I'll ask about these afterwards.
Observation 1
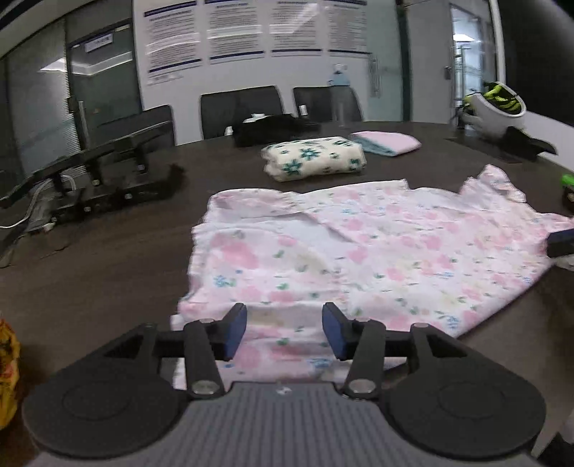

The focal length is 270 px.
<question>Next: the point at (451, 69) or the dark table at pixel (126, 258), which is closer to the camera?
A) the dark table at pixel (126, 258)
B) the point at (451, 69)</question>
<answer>A</answer>
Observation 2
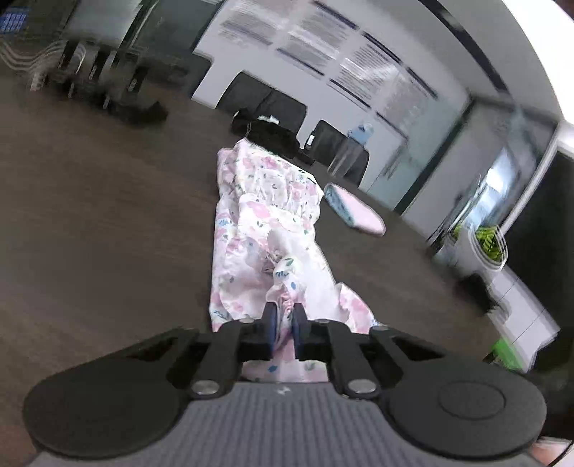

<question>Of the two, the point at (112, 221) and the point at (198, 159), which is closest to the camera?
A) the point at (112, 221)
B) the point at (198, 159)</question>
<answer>A</answer>
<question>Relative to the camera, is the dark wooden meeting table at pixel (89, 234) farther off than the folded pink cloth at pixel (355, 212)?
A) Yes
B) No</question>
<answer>B</answer>
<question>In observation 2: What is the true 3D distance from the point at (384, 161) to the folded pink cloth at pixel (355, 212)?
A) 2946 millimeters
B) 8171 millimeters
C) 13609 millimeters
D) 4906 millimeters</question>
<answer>A</answer>
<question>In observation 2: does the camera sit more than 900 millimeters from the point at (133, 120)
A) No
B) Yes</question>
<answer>A</answer>
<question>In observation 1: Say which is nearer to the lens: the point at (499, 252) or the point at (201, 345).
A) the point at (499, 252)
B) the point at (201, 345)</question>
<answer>B</answer>
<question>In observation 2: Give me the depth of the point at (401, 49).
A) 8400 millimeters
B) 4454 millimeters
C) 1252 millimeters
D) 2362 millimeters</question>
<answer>D</answer>
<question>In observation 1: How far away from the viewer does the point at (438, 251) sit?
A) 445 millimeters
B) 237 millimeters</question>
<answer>B</answer>
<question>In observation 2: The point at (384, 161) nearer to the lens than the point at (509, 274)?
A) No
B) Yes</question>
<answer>A</answer>
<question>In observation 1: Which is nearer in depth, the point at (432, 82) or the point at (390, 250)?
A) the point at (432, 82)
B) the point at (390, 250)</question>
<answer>B</answer>
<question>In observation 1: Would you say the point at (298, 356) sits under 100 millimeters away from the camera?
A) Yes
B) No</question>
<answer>B</answer>
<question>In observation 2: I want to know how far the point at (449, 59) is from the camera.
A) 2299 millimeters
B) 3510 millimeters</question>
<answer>A</answer>
